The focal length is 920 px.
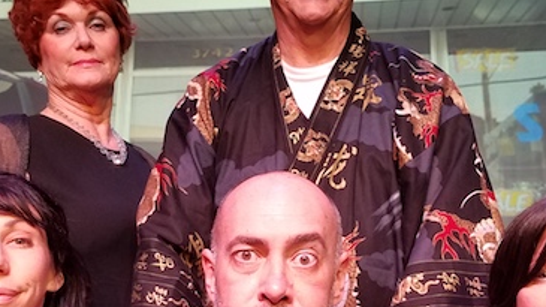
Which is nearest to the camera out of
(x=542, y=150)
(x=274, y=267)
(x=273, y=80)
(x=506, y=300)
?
(x=274, y=267)

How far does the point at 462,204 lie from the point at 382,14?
1741 millimetres

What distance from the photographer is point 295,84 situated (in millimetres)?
1698

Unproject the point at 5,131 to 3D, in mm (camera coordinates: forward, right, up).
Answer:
(1817, -528, 44)

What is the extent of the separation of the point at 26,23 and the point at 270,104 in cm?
58

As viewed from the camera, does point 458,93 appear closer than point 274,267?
No

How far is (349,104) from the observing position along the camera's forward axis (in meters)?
1.66

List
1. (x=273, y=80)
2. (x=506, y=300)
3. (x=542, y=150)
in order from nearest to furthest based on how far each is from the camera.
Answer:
(x=506, y=300) → (x=273, y=80) → (x=542, y=150)

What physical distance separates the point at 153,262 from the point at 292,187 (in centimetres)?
42

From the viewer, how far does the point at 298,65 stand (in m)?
1.71

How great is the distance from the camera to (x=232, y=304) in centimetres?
120

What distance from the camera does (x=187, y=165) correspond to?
1653mm

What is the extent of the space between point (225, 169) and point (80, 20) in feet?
1.66

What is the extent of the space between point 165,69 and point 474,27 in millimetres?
1078

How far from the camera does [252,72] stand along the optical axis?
173 cm

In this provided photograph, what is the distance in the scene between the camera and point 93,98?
193 cm

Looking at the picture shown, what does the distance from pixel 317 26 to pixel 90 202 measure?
1.85ft

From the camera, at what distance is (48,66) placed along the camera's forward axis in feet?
6.36

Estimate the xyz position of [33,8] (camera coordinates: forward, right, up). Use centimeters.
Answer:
(190, -49, 30)

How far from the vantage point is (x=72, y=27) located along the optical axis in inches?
75.3

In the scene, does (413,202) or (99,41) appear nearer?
(413,202)

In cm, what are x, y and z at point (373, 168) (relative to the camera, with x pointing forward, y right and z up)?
(161, 18, -3)
